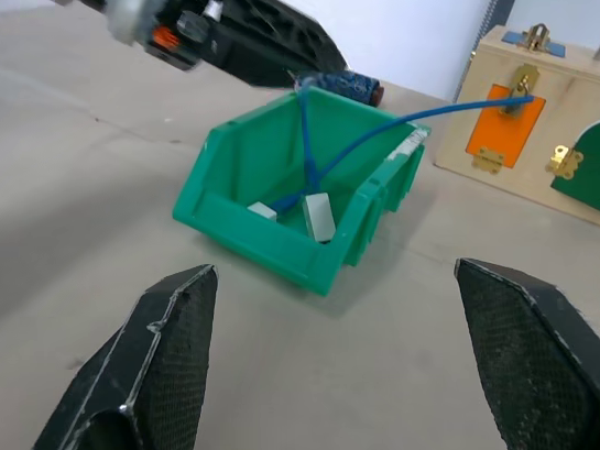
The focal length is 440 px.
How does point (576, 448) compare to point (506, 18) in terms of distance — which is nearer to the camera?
point (576, 448)

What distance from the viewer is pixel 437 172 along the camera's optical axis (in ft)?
1.48

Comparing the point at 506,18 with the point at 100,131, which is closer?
the point at 100,131

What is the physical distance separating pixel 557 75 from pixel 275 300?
0.32 metres

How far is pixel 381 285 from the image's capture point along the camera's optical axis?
0.974ft

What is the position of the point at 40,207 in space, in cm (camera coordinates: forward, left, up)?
(30.5, 18.4, 1.2)

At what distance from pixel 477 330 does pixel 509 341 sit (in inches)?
0.57

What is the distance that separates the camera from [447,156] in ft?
1.48

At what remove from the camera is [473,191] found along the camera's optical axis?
42.9cm

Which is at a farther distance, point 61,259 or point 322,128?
point 322,128

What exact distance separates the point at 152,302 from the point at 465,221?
13.87 inches

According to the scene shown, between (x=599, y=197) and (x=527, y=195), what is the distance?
0.06 m

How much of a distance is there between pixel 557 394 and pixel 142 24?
8.15 inches

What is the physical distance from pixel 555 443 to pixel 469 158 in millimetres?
413

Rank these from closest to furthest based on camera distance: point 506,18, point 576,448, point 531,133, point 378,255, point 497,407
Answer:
point 576,448 → point 497,407 → point 378,255 → point 531,133 → point 506,18

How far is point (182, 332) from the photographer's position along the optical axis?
0.07 meters

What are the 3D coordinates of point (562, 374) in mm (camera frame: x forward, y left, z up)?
(63, -39, -22)

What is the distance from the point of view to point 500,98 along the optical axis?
0.40 meters

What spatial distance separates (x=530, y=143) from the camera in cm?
40.9

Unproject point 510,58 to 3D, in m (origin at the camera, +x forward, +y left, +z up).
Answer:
(0.386, -0.188, 0.149)

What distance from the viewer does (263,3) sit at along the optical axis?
0.20 m

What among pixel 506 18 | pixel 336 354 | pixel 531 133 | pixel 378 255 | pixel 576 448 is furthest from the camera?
pixel 506 18

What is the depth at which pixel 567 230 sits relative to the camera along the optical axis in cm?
39.7
